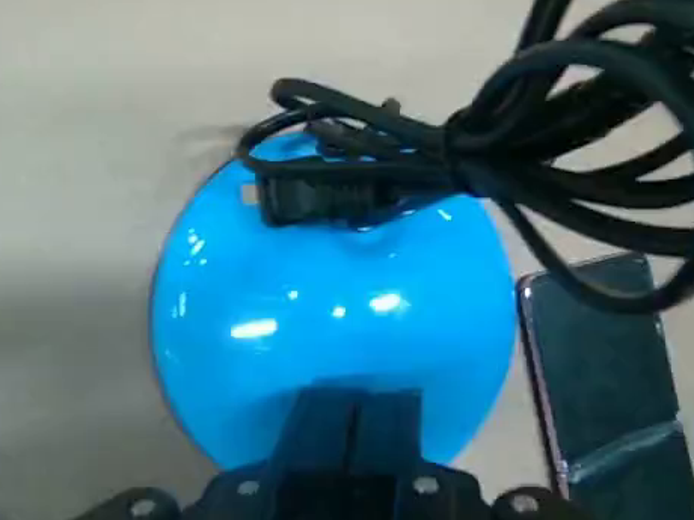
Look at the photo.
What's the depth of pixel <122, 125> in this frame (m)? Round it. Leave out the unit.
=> 0.20
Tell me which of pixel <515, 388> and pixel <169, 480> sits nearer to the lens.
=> pixel <169, 480>
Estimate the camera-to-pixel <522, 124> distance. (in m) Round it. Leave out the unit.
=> 0.10
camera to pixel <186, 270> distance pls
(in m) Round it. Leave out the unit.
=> 0.20
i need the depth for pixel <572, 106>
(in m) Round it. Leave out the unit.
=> 0.10
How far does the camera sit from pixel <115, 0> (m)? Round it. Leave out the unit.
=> 0.20
